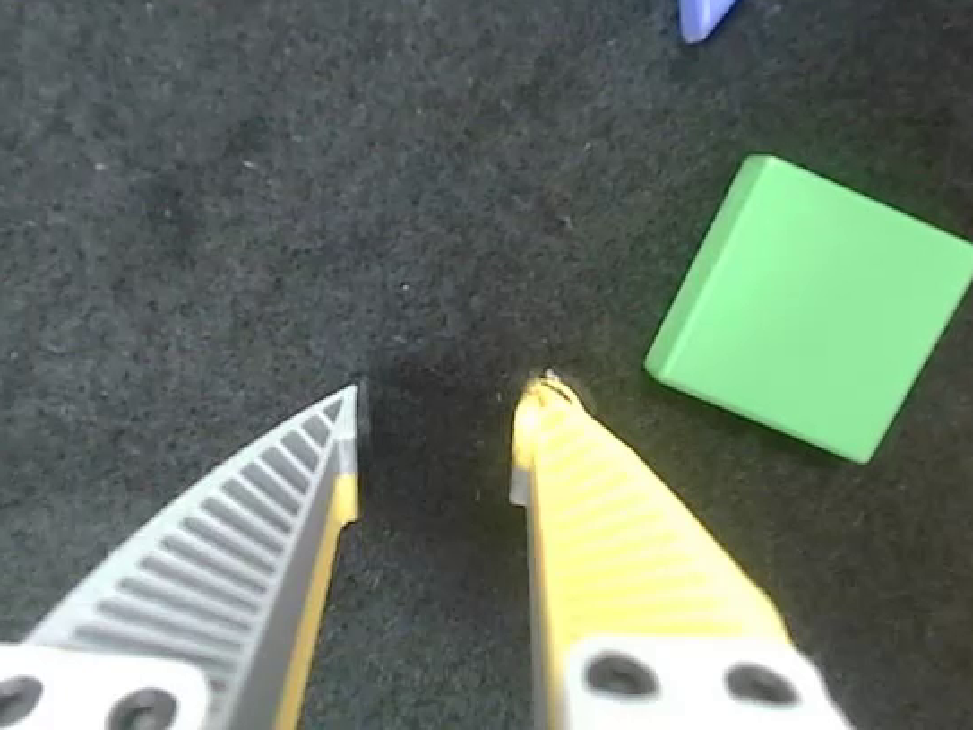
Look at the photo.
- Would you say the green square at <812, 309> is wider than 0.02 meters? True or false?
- true
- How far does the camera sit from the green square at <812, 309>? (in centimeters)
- Roughly 12.7 centimeters from the viewpoint.
